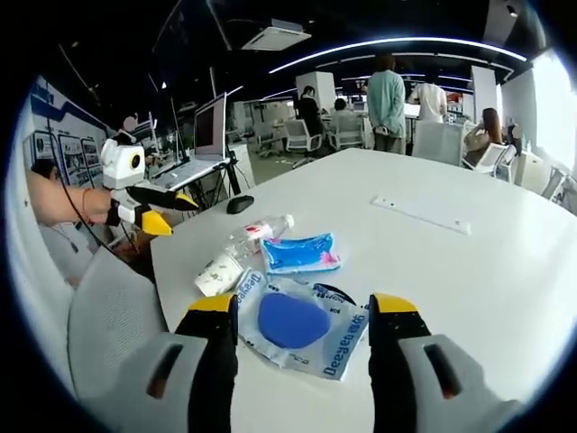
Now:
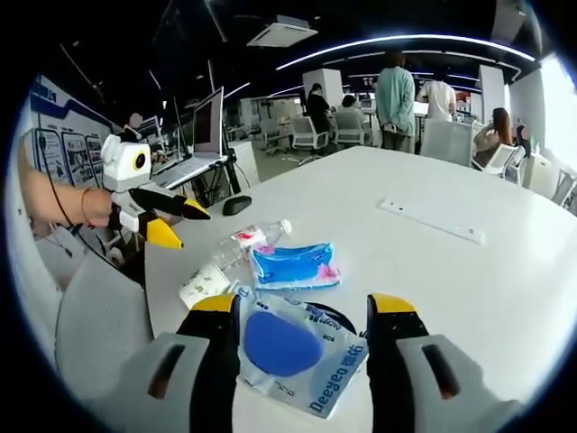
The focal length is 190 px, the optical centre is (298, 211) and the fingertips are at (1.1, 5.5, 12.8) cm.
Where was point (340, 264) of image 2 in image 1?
[340, 253]
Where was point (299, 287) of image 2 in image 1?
[305, 271]
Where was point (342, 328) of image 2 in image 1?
[345, 302]
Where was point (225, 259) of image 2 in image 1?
[236, 250]
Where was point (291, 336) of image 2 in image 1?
[301, 311]
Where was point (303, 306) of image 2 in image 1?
[310, 285]
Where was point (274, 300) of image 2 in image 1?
[284, 282]
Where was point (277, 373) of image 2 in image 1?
[290, 346]
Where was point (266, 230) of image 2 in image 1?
[272, 224]
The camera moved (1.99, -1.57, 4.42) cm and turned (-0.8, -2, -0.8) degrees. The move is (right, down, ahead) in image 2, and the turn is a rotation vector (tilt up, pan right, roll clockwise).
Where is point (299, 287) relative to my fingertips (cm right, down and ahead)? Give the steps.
Same point in image 1: (305, 271)
Lens distortion: too large to triangulate
Depth ≈ 26.6 cm
Right of the camera ≈ 0.1 cm
Down from the camera ≈ 11.3 cm
Offset = (right, down, depth) − fingertips = (0.1, 11.3, 26.6) − (1.1, 5.5, 12.8) = (-1.0, 5.8, 13.8) cm
If I closed now, would that point be between the fingertips? no
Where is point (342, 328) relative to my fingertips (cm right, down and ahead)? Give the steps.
Same point in image 1: (345, 302)
Lens distortion: too large to triangulate
Depth ≈ 18.7 cm
Right of the camera ≈ 5.0 cm
Down from the camera ≈ 13.7 cm
Offset = (right, down, depth) − fingertips = (5.0, 13.7, 18.7) − (1.1, 5.5, 12.8) = (3.9, 8.2, 5.9) cm
If I closed now, would that point be between the fingertips? no
